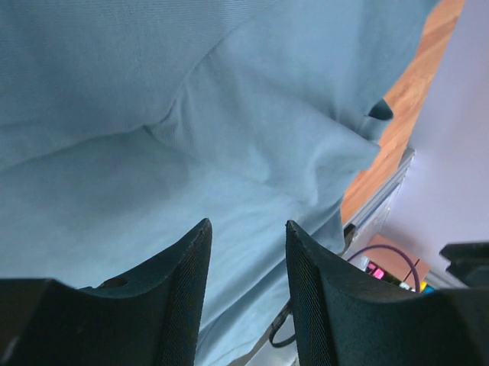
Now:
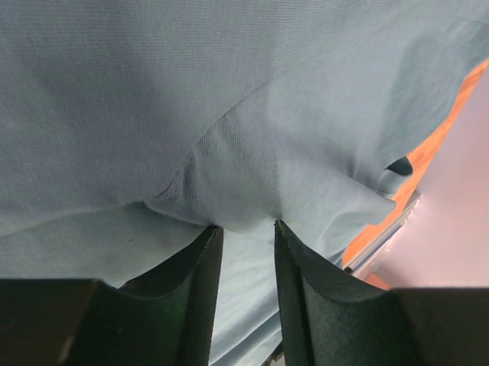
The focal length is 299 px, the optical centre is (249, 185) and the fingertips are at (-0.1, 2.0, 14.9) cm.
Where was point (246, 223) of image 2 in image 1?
[240, 160]
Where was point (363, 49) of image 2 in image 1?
out of view
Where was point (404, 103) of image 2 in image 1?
[372, 46]
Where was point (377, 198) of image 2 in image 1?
[360, 140]
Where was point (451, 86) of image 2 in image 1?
[414, 27]
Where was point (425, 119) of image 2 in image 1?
[394, 61]
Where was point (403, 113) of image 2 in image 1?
[373, 57]
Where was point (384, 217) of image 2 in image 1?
[372, 161]
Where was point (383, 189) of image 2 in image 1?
[367, 136]
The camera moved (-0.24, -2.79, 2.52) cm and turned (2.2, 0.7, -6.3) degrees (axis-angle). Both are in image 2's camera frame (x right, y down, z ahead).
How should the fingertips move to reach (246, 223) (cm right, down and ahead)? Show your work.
Same point in image 1: (240, 160)
Lens distortion: small
With the camera's turn undone = (240, 160) rotated by (-2.2, -0.7, 6.3) degrees = (239, 170)
Disparity in y = 170 − 223 = -53 px
Pixels from centre = 170 − 185 = -15 px
Depth = (focal length × move down − pixels from centre × move ahead) / disparity = (299 × (-2.79) − (-15) × 2.52) / (-53) = (-834.21 − (-37.8)) / (-53) = -796.41 / (-53) = 15.0 cm
Right of the camera = (x − centre x) × depth / focal length = (246 − 249) × 15.0 / 299 = -0.2 cm
Down from the camera = (y − centre y) × depth / focal length = (223 − 185) × 15.0 / 299 = 1.9 cm
Offset = (right, down, depth) − fingertips = (-0.2, 1.9, 15.0) − (-0.1, 2.0, 14.9) = (-0.1, -0.1, 0.1) cm
Between the fingers? yes
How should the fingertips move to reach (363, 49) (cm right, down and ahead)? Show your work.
Same point in image 1: out of view, so can't triangulate
Depth ≈ 13.0 cm
Right of the camera = (x − centre x) × depth / focal length = (363 − 249) × 13.0 / 299 = 5.0 cm
Down from the camera = (y − centre y) × depth / focal length = (49 − 185) × 13.0 / 299 = -5.9 cm
Offset = (right, down, depth) − fingertips = (5.0, -5.9, 13.0) − (-0.1, 2.0, 14.9) = (5.1, -7.9, -1.9) cm
Between the fingers? no
